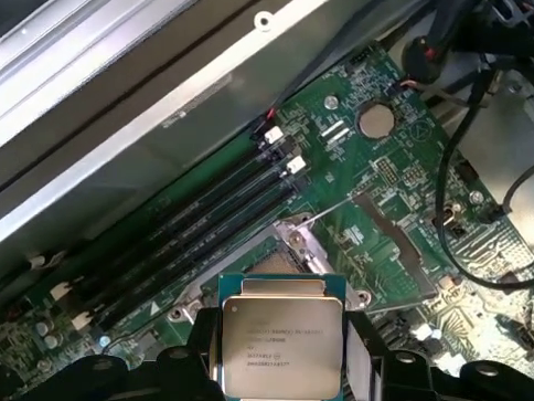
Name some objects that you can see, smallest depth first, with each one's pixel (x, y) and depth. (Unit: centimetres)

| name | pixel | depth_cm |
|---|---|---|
| black RAM slot | [230, 182] | 25.7 |
| black RAM slot | [148, 264] | 25.9 |
| black RAM slot | [141, 294] | 25.9 |

